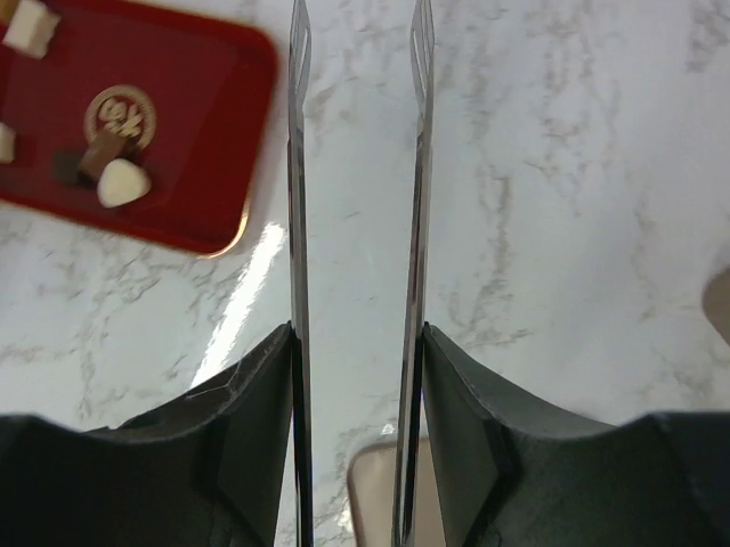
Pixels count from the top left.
Question: Does dragging the red tray located at x=207, y=73 rightward take it away from the middle of the image?
Answer: No

Question: To tow the red tray located at x=207, y=73 toward the nearer side edge of the picture, do you pull it right?
Answer: No

